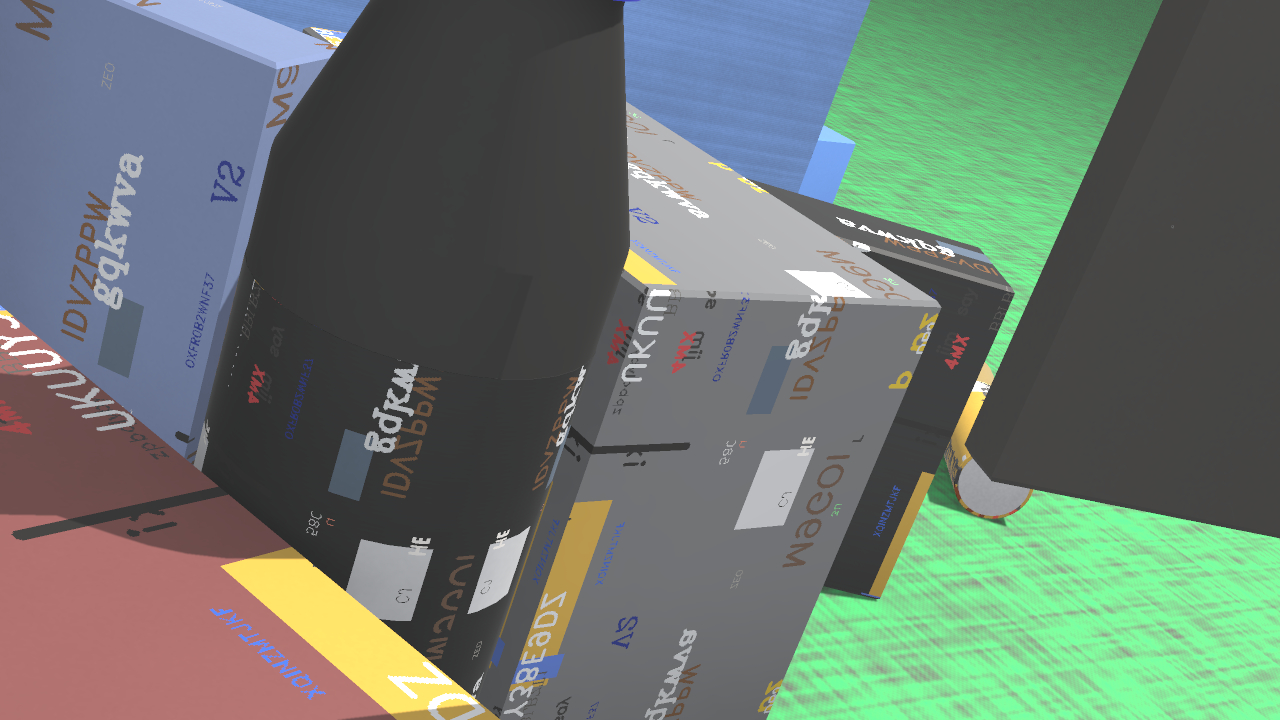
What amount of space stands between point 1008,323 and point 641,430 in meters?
0.392

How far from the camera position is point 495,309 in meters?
0.177

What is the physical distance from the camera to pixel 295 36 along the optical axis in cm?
27.0

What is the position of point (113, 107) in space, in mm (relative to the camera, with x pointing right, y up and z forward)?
(-89, 42, 261)

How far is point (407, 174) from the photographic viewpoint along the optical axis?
0.172 m

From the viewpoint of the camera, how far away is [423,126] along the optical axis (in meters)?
0.172

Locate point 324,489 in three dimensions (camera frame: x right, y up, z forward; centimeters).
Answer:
(-3.8, -1.5, 18.4)

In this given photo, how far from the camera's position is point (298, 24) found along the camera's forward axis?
14.21 inches

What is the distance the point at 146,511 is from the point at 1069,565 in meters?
0.282

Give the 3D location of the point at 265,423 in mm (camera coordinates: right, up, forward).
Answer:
(-45, -8, 185)

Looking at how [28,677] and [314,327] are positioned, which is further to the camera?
[314,327]

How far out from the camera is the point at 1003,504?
16.16 inches

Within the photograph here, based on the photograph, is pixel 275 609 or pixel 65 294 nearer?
pixel 275 609

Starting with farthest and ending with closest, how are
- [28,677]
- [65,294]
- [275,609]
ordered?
[65,294] > [275,609] > [28,677]

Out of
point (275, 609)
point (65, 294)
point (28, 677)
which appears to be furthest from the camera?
point (65, 294)

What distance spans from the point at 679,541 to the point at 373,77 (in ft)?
0.330

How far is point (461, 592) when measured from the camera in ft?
0.642

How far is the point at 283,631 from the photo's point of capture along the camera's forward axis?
16.7 centimetres

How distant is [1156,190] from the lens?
0.562ft

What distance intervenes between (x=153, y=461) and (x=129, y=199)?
9.0 cm

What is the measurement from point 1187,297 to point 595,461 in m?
0.087

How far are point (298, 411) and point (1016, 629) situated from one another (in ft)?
0.739
